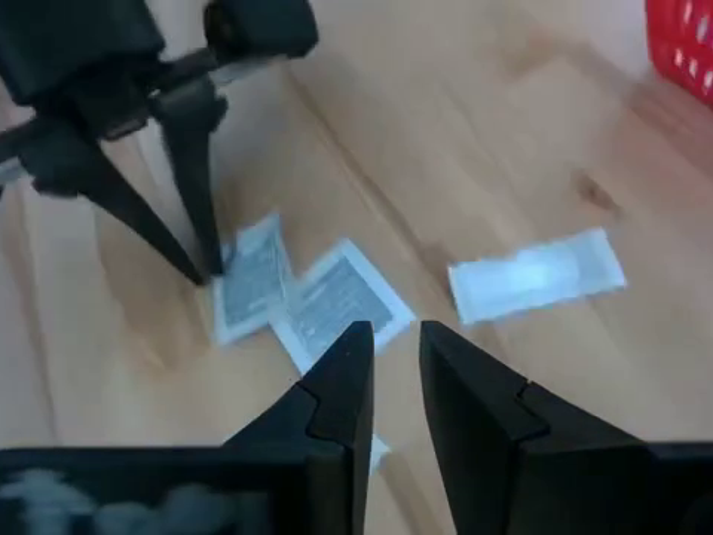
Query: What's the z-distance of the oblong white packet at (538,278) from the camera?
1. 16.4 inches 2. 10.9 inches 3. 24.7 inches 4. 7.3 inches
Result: 4.
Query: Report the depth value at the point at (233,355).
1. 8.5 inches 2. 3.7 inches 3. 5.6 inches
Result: 1.
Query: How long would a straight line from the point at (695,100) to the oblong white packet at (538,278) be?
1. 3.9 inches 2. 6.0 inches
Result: 1.
